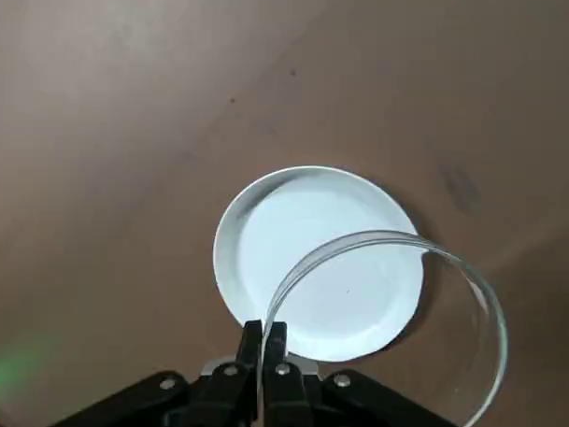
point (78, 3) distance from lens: 0.31 metres.
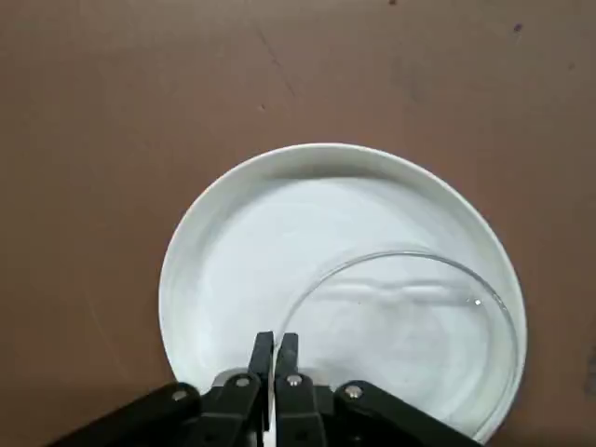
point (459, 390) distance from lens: 0.18 metres.
